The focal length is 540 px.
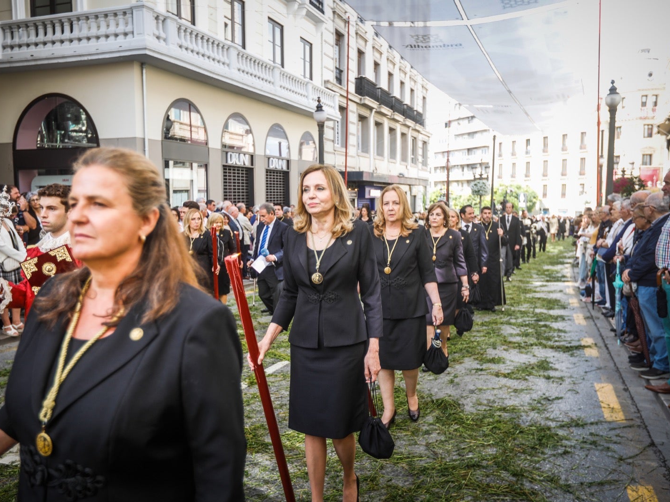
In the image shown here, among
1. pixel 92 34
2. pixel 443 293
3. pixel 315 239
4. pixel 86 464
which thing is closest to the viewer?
pixel 86 464

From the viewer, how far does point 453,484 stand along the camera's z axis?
3.87 metres

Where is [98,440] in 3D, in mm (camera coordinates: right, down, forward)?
(-638, 511, 1457)

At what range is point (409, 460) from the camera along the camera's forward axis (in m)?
4.27

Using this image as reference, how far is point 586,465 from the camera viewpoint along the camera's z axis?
13.7 ft

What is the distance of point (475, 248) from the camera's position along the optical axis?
435 inches

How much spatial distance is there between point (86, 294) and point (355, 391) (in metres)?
2.10

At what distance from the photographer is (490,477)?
13.0 feet

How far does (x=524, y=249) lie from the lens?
24.8m

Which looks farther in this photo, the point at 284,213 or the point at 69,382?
the point at 284,213

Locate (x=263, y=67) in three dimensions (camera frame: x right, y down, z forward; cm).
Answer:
(-234, -600, 1776)

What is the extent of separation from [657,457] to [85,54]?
1420 cm

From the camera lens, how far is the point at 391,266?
16.8ft

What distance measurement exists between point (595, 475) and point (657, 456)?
72cm

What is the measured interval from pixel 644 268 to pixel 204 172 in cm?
1289

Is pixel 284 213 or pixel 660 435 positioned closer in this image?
pixel 660 435

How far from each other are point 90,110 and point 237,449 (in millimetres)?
14512

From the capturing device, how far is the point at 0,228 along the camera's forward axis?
3481mm

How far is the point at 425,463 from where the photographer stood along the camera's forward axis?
4.20 meters

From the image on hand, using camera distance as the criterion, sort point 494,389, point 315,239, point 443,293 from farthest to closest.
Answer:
point 443,293 > point 494,389 > point 315,239

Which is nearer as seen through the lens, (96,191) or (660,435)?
(96,191)

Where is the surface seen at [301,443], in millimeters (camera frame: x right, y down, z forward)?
(-287, 1630, 4594)

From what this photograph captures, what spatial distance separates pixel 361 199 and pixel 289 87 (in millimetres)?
11052
